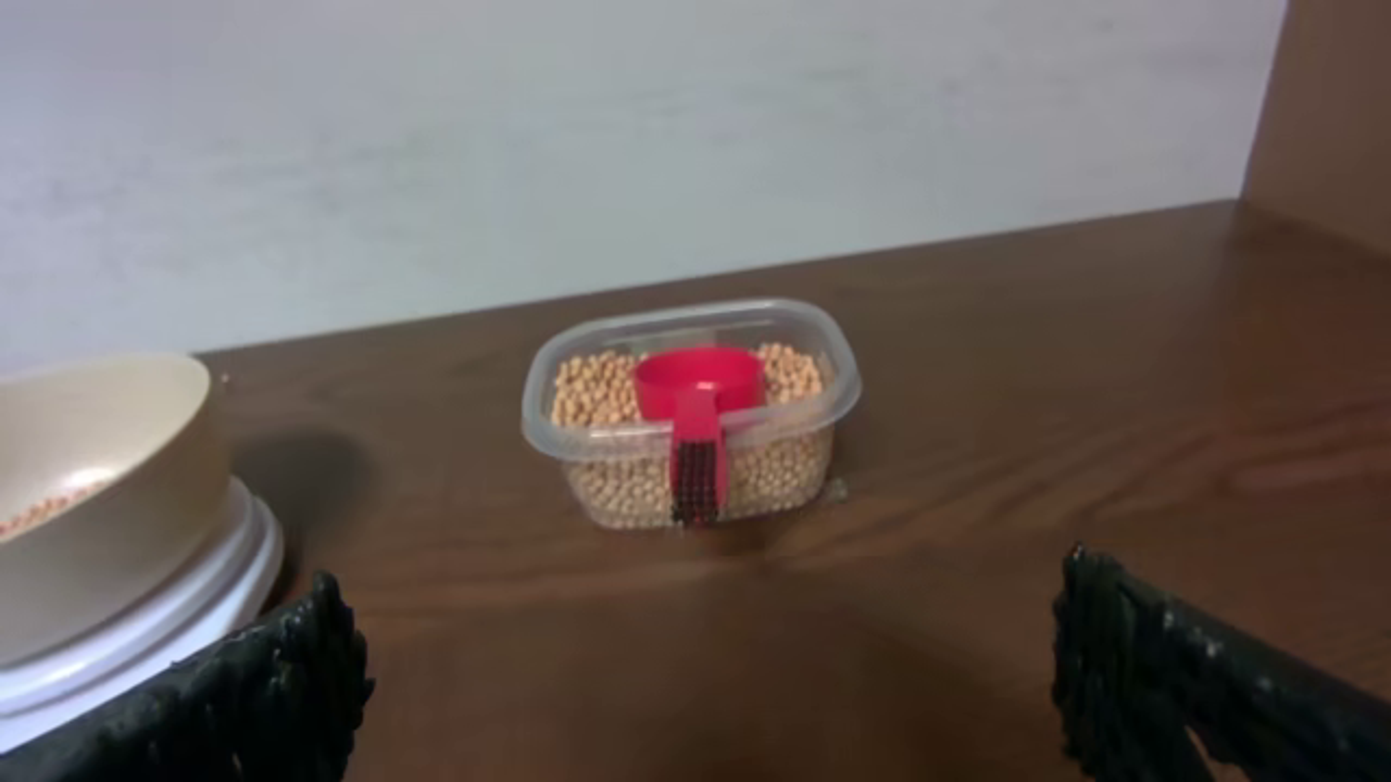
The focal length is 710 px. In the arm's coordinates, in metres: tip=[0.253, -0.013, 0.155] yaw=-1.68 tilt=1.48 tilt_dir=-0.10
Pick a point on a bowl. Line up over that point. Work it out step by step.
Bowl: pixel (70, 535)
Where the gripper would land: below the image
Offset right in the image ≈ -0.231 m
Offset up in the image ≈ 0.124 m
Image right, in the arm's axes = (cos(yaw), sin(yaw)) = (cos(-1.68), sin(-1.68)) = (-0.109, -0.994)
Image up, in the arm's axes = (-sin(yaw), cos(yaw)) = (0.994, -0.109)
Move = offset right × image right + offset up × image up = -0.231 × (-0.109, -0.994) + 0.124 × (0.994, -0.109) = (0.148, 0.216) m
Goal = tip + move = (0.253, -0.013) + (0.148, 0.216) = (0.401, 0.203) m
Length of the move = √(0.148² + 0.216²) = 0.262 m
Already lined up (within 0.02 m)? 0.262 ≥ 0.02, so no
